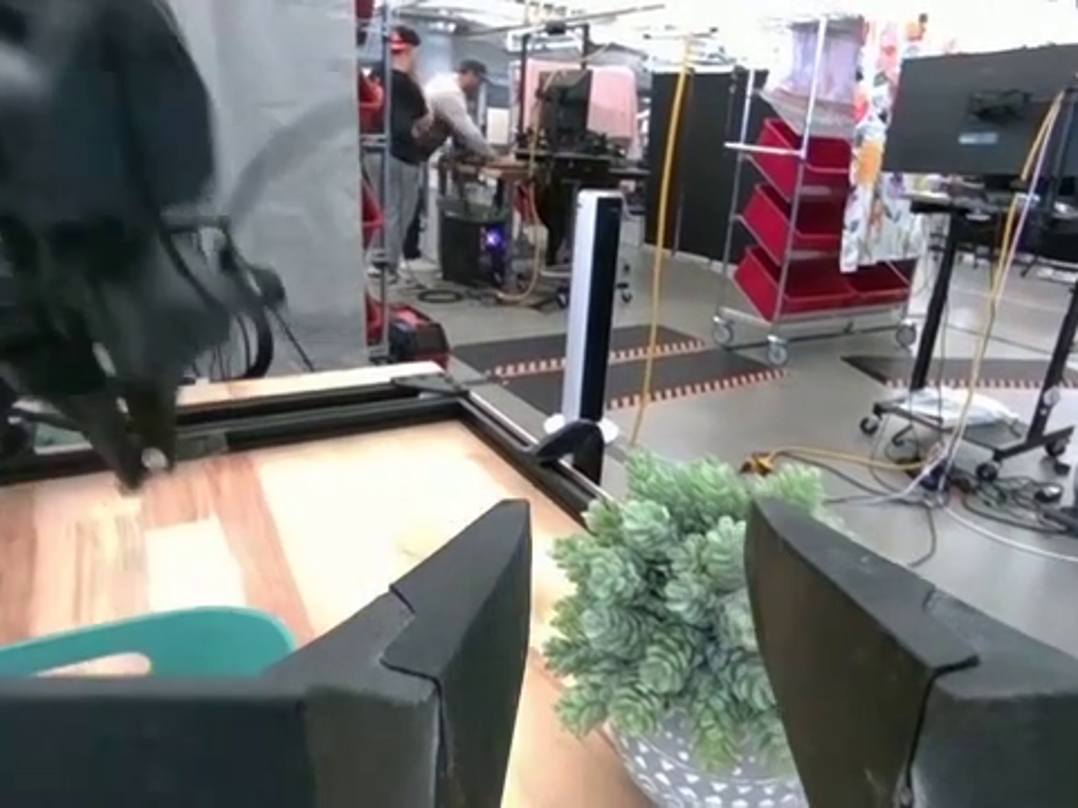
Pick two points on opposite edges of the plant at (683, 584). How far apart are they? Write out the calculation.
Real size ≈ 10.2 cm
Endpoints: (658, 727), (706, 460)
Size in pixels = √((706 − 658)² + (727 − 460)²) = 271 px
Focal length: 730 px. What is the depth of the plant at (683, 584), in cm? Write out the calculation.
Depth = focal length × real size ÷ size in pixels = 730 × 10.2 ÷ 271 = 27.5 cm
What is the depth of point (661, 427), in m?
3.084
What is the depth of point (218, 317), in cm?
31.7
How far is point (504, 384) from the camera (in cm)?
337.0
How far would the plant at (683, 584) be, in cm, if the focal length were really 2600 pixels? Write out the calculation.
Depth = focal length × real size ÷ size in pixels = 2600 × 10.2 ÷ 271 = 97.9 cm
